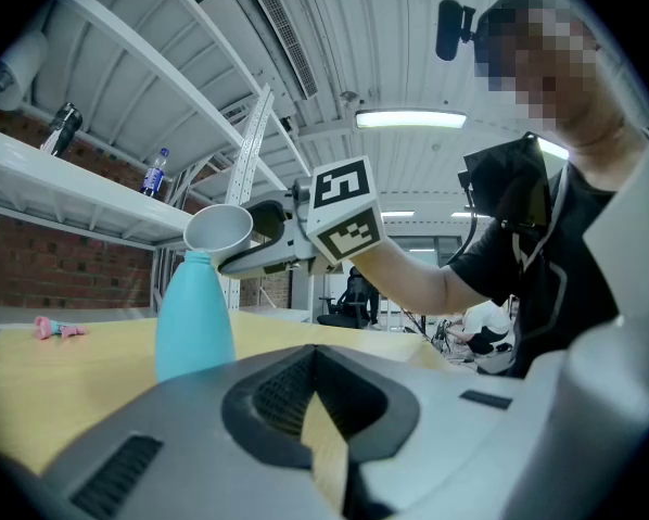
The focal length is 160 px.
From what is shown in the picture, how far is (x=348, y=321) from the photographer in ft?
5.703

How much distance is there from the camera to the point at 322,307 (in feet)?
7.342

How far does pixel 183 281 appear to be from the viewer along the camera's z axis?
112 mm

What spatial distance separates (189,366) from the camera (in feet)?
0.315

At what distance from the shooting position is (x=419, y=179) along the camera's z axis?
9.155 feet

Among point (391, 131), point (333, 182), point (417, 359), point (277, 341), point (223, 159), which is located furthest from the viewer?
point (391, 131)

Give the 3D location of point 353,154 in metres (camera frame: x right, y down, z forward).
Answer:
(0.466, -1.674, 2.347)

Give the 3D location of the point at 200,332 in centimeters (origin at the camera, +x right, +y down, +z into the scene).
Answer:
(-10.4, 6.1, 10.9)

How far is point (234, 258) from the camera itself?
17.1 cm

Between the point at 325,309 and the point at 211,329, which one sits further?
the point at 325,309

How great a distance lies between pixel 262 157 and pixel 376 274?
1369 mm

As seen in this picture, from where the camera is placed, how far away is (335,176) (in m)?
0.154

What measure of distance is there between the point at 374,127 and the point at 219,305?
207.0 cm

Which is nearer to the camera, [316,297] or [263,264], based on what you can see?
[263,264]

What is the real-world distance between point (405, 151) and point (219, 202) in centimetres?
262.8

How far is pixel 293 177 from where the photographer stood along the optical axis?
56.35 inches

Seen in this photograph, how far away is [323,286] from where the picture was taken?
2273 mm

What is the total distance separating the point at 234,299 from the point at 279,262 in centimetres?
50.6

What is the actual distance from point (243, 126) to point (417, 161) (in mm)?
2748

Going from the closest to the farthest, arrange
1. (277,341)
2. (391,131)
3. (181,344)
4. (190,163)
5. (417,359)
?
(181,344), (417,359), (277,341), (190,163), (391,131)

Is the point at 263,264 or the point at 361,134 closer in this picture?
the point at 263,264

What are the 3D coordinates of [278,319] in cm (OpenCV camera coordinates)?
(-14.0, 18.3, 46.9)

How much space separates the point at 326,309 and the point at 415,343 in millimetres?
2013
